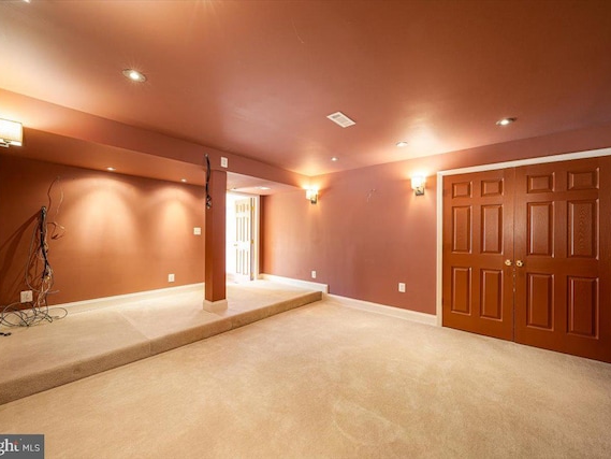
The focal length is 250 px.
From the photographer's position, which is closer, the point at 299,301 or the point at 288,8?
the point at 288,8

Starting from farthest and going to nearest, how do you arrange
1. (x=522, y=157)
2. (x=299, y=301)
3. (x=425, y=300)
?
(x=299, y=301) → (x=425, y=300) → (x=522, y=157)

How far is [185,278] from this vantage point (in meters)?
5.06

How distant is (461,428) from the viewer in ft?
5.71

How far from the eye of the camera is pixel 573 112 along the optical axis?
93.9 inches

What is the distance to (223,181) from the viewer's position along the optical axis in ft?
12.8

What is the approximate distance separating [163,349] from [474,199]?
4287 millimetres

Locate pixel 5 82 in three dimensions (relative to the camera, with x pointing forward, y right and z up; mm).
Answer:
(2184, -2463, 1212)

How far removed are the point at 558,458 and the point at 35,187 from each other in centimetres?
584

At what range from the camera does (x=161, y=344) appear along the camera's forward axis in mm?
2858

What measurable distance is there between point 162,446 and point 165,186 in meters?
4.18

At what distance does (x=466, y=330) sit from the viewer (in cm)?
346

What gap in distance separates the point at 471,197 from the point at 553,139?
102 cm

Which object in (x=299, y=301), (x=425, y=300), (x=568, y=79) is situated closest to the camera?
(x=568, y=79)

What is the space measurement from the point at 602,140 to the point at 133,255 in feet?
21.4

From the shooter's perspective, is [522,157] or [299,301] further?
[299,301]

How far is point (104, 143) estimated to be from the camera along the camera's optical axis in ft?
9.15

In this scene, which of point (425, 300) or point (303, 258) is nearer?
point (425, 300)

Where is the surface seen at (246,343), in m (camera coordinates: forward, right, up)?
(3.10, -0.70, -1.38)

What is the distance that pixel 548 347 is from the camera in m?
2.89

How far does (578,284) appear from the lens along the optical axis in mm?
2740

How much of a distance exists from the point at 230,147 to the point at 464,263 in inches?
145

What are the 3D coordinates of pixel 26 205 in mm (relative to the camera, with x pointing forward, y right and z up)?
(3451, -3637, 307)
